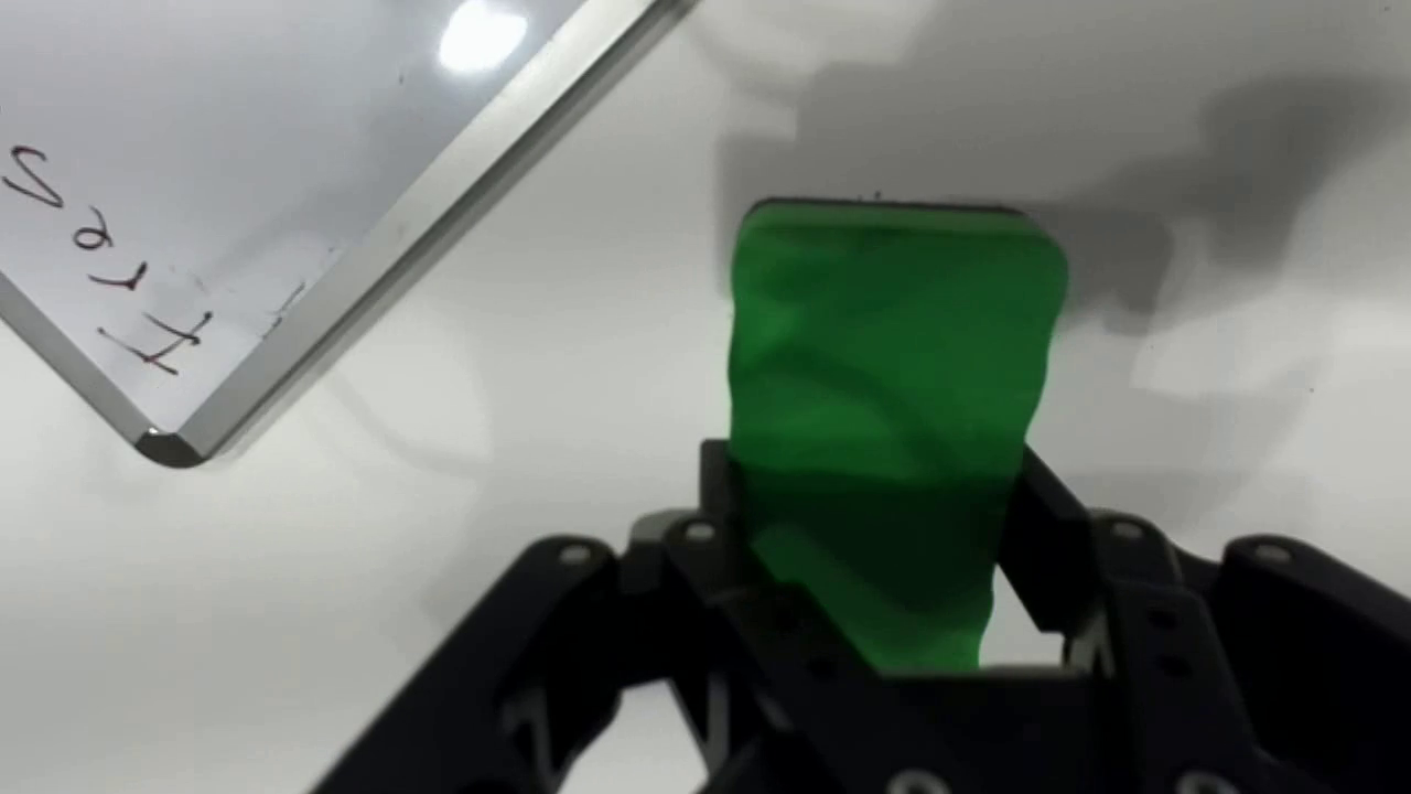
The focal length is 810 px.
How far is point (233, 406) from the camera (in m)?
0.268
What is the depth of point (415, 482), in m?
0.278
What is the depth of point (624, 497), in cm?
26.5
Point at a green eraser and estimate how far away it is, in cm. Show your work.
Location: (898, 299)
Edge pixels: (731, 431), (1023, 444)
Apparent span = sqrt((1023 - 731)^2 + (444 - 431)^2) = 292 px
Actual span: about 5.2 cm
Distance = focal length * actual span / apparent span = 810 * 5.2 / 292 = 14.4 cm
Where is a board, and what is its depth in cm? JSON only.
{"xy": [251, 139], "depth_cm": 23.8}
